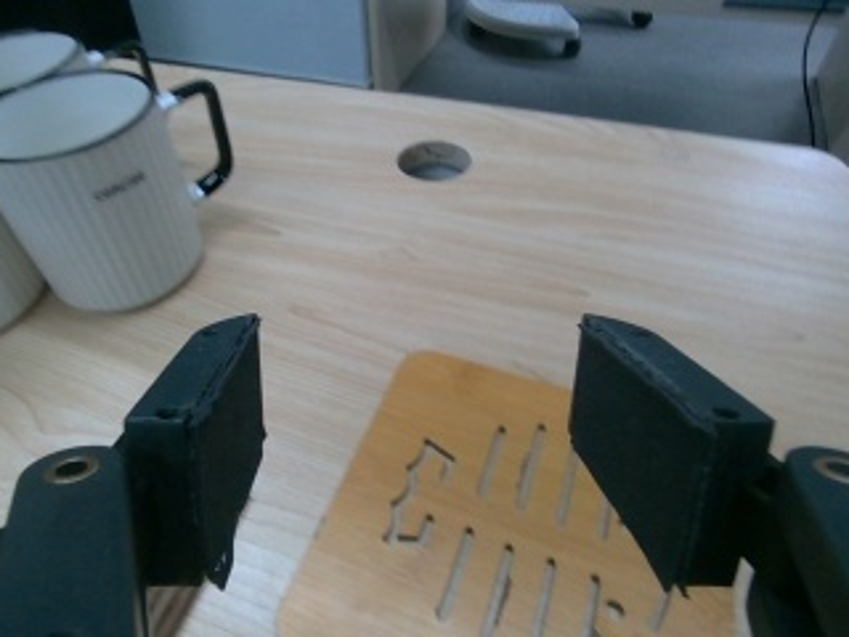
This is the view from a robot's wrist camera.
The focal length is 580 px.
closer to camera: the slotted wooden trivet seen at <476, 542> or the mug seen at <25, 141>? The slotted wooden trivet.
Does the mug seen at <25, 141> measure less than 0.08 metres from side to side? No.
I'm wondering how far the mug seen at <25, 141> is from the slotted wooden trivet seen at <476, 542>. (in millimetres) Approx. 281 millimetres.
